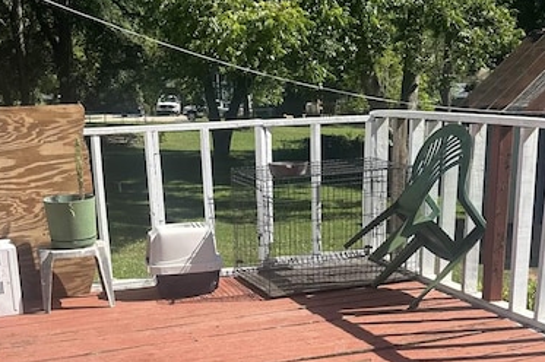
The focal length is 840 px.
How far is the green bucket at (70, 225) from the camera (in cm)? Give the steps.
Opposite edges: (70, 194), (70, 249)
Real size ~ 27.4 cm
Size in pixels = 249 - 194 = 55 px
Depth = focal length * real size / size in pixels = 840 * 27.4 / 55 = 418.5 cm
